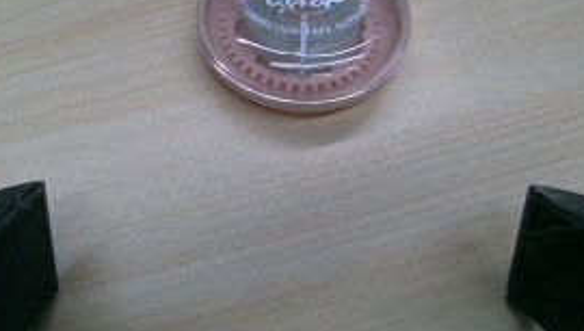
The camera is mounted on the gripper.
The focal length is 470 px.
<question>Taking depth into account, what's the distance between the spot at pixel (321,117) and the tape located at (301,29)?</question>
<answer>approx. 2.2cm</answer>
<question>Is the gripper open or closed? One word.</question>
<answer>Open</answer>
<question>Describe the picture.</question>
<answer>A round pink and clear correction tape dispenser lies on a light wood-grain surface, with two dark gripper fingers at the lower edges of the view.</answer>
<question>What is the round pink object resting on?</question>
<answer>It is resting on a light wood-grain surface.</answer>
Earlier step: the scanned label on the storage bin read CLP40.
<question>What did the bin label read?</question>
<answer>The storage bin label read CLP40.</answer>
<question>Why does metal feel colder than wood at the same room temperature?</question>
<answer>Metal conducts heat away from your skin faster than wood does.</answer>
